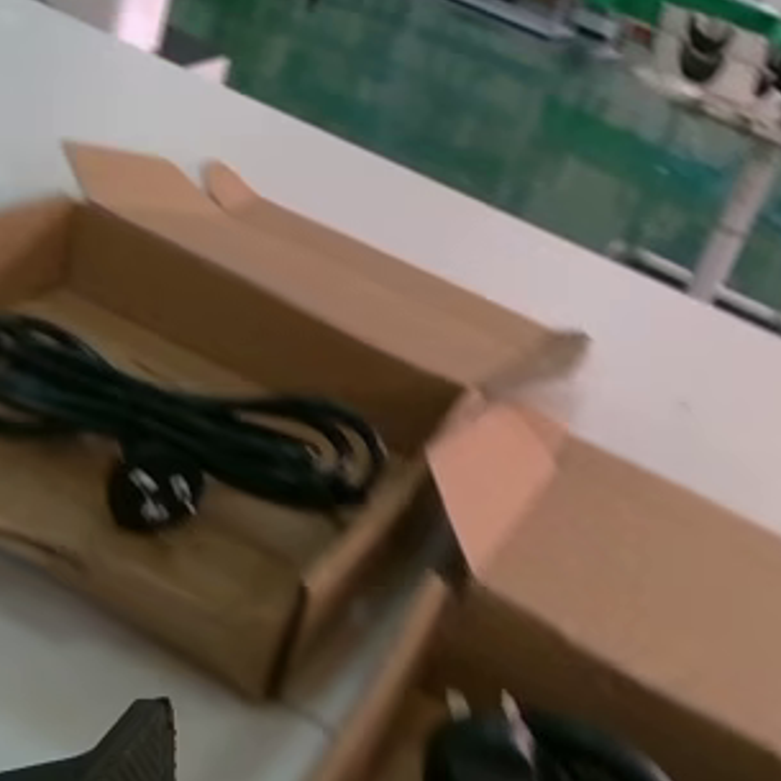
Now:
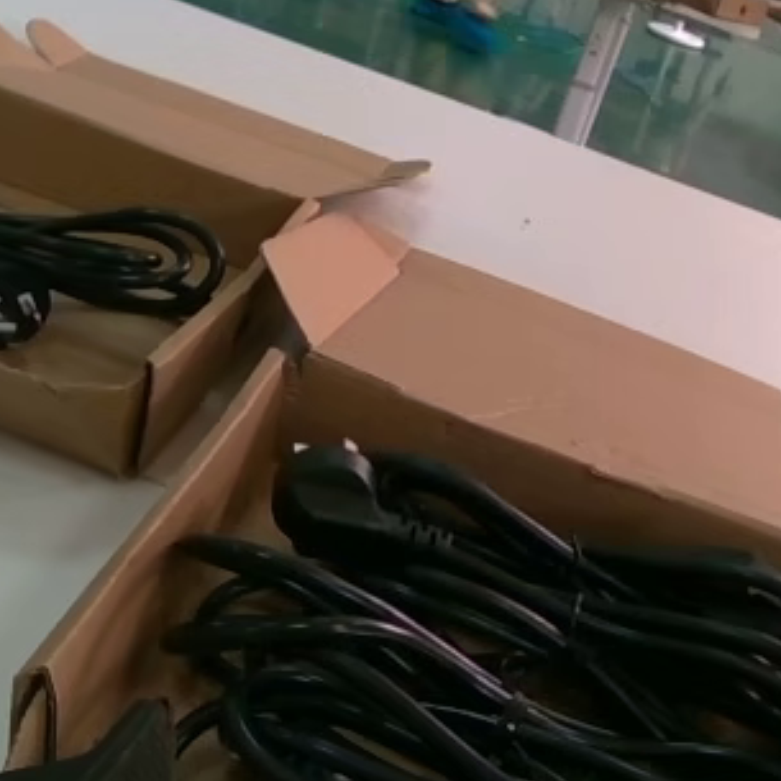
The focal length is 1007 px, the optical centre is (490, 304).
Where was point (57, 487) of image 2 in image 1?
[193, 708]
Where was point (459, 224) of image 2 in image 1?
[616, 406]
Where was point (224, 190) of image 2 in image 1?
[385, 369]
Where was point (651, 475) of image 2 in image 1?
out of view
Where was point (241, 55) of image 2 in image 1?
[403, 202]
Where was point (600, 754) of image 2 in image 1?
out of view
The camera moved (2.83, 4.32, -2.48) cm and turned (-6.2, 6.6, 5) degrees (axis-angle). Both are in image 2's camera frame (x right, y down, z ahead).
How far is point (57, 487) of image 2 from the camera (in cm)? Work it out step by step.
Same point in image 1: (193, 708)
Lens distortion: small
Corrected for the turn = (193, 708) rotated by (6.2, -6.6, -5) degrees = (109, 628)
Shift in y = 628 − 487 = 141 px
Pixels from centre = 628 − 304 = 324 px
Depth = (focal length × move down − pixels from centre × move ahead) ÷ shift = (1007 × 4.32 − 324 × (-2.48)) ÷ 141 = (4350.24 − (-803.52)) ÷ 141 = 5153.76 ÷ 141 = 36.6 cm
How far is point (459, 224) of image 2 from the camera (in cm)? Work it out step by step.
Same point in image 1: (616, 406)
Lens distortion: small
Corrected for the turn = (616, 406) rotated by (6.2, -6.6, -5) degrees = (503, 290)
Shift in y = 290 − 224 = 66 px
Pixels from centre = 290 − 304 = -14 px
Depth = (focal length × move down − pixels from centre × move ahead) ÷ shift = (1007 × 4.32 − (-14) × (-2.48)) ÷ 66 = (4350.24 − 34.72) ÷ 66 = 4315.52 ÷ 66 = 65.4 cm
